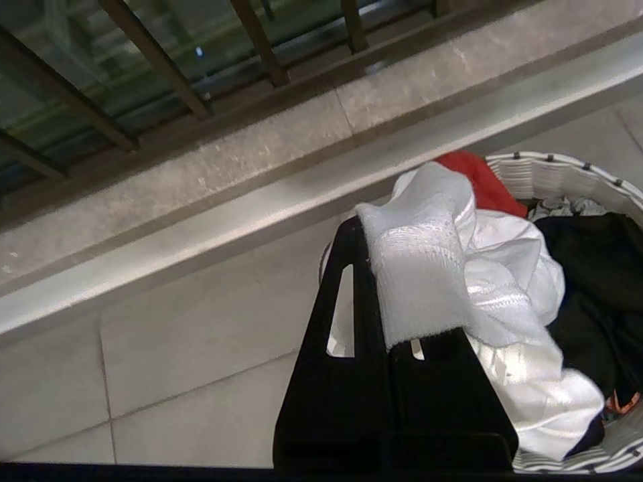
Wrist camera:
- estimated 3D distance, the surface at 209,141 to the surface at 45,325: 0.62 m.
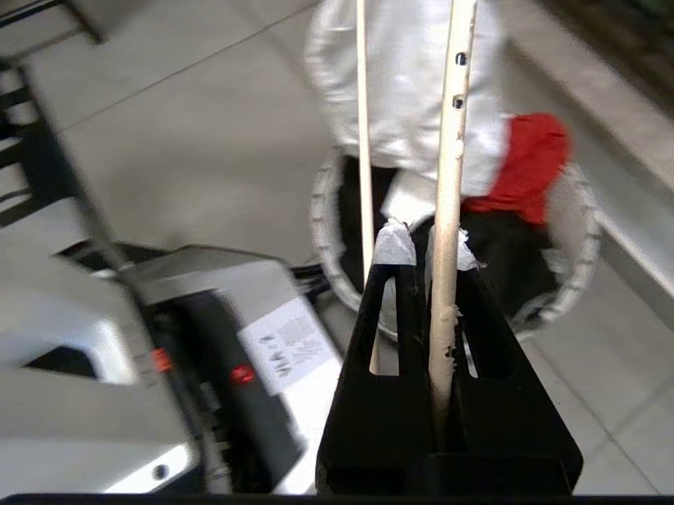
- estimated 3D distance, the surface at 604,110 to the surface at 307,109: 0.65 m.
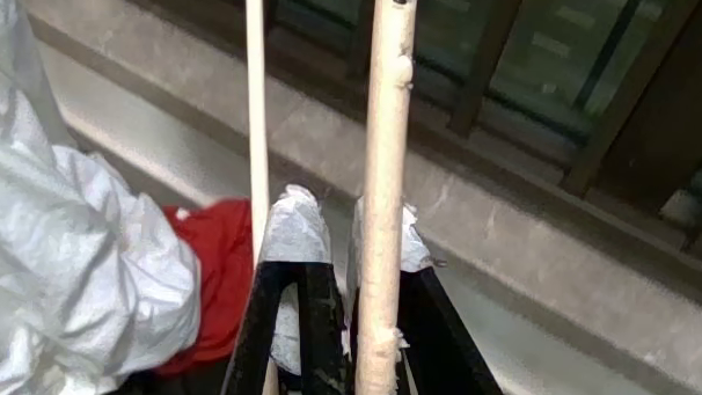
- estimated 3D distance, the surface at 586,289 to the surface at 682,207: 0.12 m.
